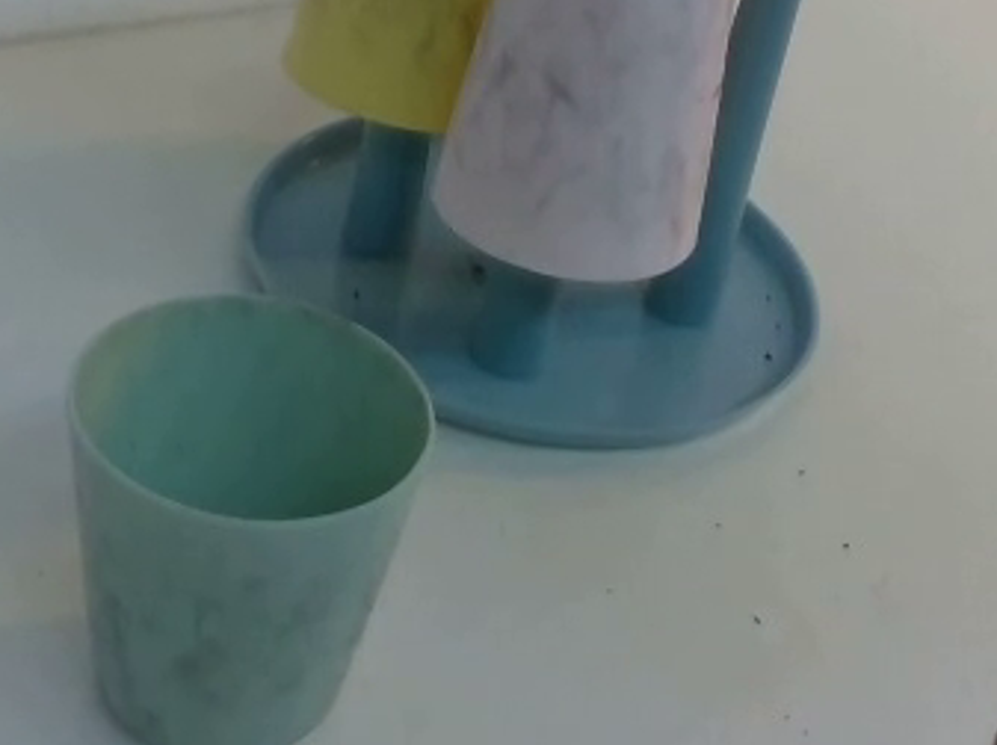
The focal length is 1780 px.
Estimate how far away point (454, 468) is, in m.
0.485
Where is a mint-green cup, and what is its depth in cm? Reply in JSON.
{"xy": [244, 527], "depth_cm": 33.2}
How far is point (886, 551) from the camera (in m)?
0.483
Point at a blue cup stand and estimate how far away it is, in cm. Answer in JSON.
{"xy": [776, 332], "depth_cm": 55.2}
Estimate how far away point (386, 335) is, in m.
0.522
